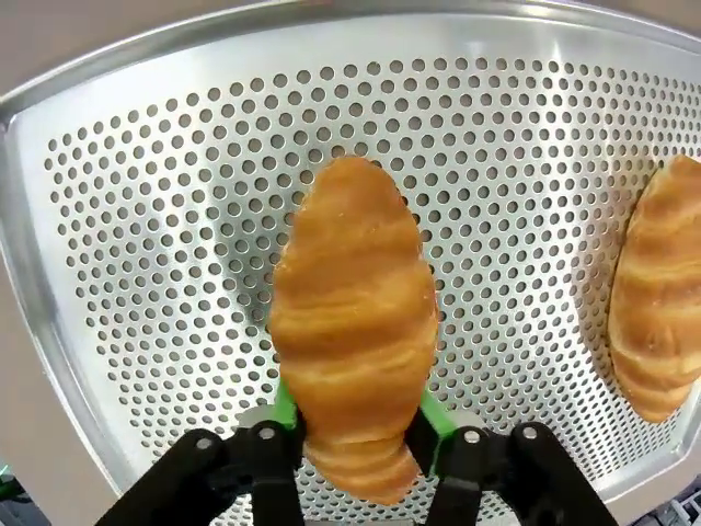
Input: Say the depth of the surface at (323,58).
Output: 12.4 cm
Input: Determine whether the perforated metal tray near (165,219) is positioned at a distance of less than 7 cm from the camera. Yes or no?
Output: no
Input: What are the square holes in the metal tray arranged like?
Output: The holes are round, arranged in rows.
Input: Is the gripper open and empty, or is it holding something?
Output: Closed around a bread roll.
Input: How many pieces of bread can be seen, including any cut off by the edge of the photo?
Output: There are two pieces of bread.
